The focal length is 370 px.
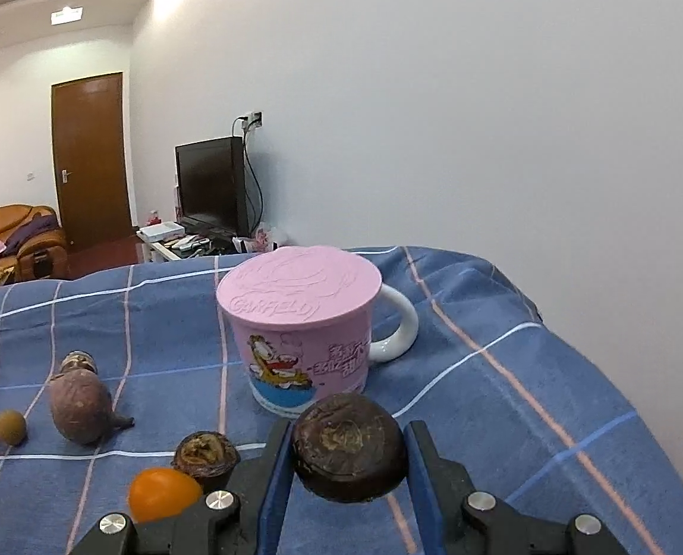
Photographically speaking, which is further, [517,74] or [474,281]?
[517,74]

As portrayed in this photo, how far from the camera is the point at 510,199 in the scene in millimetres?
791

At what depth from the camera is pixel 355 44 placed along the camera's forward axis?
3.377ft

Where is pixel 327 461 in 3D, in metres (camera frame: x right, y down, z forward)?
(-0.004, 0.052, 0.095)

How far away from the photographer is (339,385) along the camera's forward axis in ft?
0.723

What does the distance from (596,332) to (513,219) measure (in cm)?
32.6

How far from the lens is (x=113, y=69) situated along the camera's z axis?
3.177m

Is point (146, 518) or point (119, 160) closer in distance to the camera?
point (146, 518)

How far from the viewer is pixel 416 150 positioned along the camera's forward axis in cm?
96.7

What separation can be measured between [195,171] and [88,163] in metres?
2.755

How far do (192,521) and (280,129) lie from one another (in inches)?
60.30

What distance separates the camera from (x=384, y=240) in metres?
1.132

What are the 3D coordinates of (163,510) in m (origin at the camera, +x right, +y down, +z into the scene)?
(-0.083, 0.103, 0.127)

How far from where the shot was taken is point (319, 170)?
4.245ft

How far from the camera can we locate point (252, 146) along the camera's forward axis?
160.0 cm

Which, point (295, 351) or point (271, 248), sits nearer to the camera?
point (295, 351)

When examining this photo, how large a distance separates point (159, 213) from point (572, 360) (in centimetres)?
344.3
